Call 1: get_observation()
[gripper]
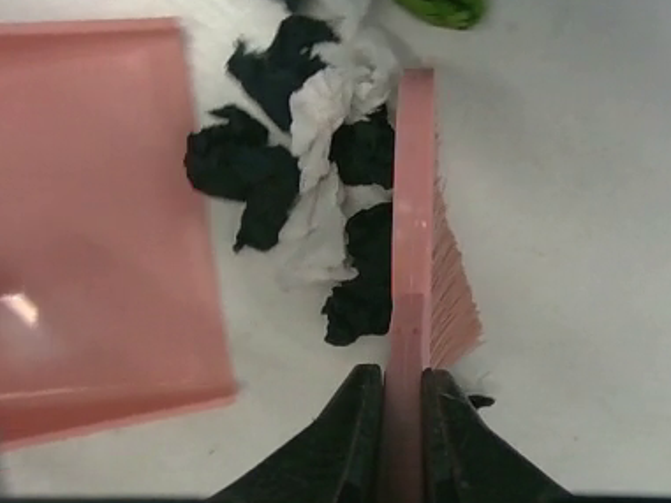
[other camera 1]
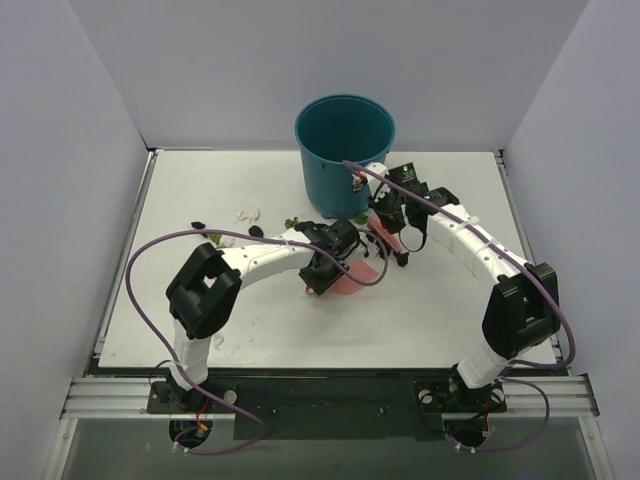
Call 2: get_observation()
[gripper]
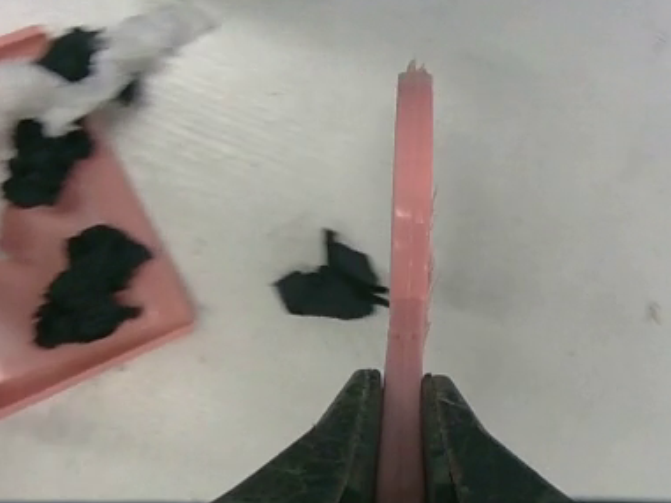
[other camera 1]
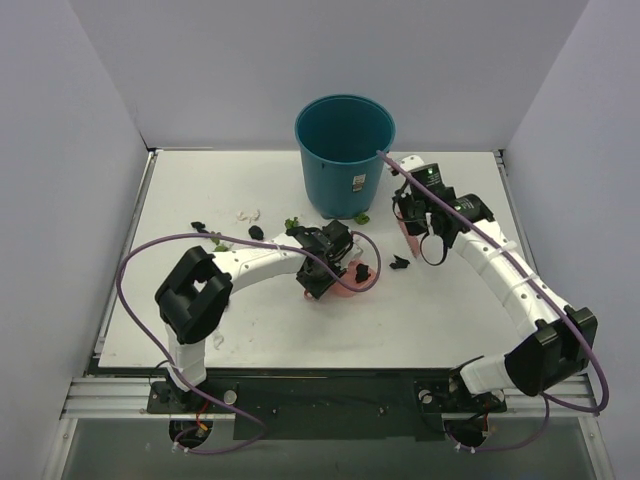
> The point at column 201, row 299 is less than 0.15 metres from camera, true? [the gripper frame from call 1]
No
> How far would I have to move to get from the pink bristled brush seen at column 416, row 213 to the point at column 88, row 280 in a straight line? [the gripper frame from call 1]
0.171 metres
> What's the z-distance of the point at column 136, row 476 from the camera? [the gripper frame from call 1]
0.288 metres
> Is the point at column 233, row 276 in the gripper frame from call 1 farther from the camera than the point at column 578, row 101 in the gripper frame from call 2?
No
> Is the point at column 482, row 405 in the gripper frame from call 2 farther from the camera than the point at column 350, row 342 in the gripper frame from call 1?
Yes
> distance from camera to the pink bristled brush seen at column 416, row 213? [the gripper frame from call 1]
0.144 metres
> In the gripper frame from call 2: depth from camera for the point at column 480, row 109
0.345 metres
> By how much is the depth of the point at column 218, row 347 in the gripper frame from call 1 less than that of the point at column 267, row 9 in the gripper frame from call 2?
0.051 metres
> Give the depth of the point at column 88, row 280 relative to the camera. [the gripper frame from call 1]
0.274 metres
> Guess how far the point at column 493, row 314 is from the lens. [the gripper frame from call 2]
0.354 metres
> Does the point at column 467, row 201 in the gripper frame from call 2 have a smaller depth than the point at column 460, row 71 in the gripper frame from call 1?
No
